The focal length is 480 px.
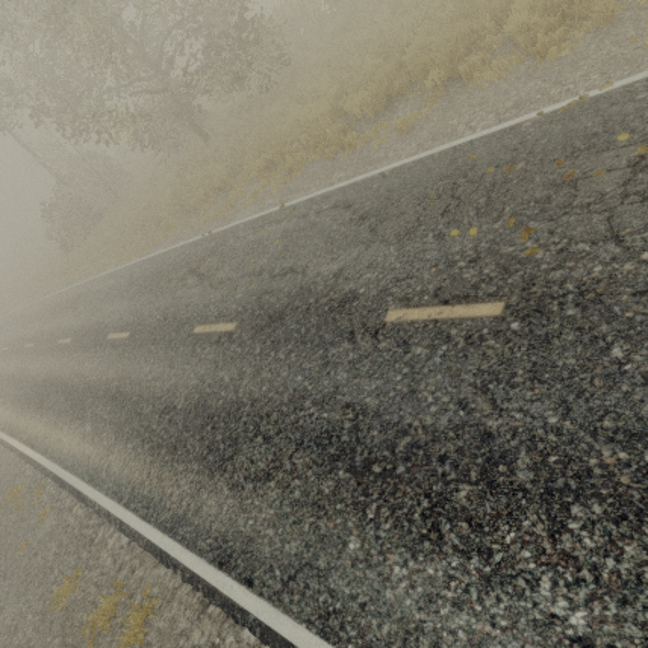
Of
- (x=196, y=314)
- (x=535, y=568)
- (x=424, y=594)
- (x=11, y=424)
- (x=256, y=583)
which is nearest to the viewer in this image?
(x=535, y=568)

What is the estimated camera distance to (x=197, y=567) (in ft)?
18.3

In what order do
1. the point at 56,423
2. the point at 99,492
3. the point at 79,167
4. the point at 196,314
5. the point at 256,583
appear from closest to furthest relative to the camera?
the point at 256,583, the point at 99,492, the point at 196,314, the point at 56,423, the point at 79,167

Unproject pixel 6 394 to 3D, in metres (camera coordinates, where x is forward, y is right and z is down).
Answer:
(17.32, -11.94, 2.66)

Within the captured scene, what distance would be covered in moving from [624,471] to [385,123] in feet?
29.1

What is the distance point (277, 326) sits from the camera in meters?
7.75

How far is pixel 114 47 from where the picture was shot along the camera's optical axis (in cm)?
1560

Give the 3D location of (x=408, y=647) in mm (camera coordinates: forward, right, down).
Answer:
(3612, 643, 2505)

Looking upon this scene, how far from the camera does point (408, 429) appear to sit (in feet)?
16.0

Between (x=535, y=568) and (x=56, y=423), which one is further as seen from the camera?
(x=56, y=423)

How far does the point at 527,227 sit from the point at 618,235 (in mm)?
989

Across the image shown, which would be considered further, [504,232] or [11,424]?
[11,424]

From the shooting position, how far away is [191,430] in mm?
7476

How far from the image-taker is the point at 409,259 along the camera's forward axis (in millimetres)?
6696

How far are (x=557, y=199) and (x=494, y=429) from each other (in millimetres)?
2915

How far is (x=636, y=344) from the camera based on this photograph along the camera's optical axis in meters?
4.02

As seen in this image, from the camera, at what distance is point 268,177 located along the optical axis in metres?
13.9

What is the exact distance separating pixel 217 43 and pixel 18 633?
19.2 meters

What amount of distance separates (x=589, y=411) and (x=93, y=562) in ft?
24.3

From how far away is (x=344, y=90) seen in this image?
13.6m

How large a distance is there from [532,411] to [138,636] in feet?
17.6

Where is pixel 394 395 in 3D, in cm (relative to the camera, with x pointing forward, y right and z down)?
(526, 75, 79)

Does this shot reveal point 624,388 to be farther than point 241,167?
No
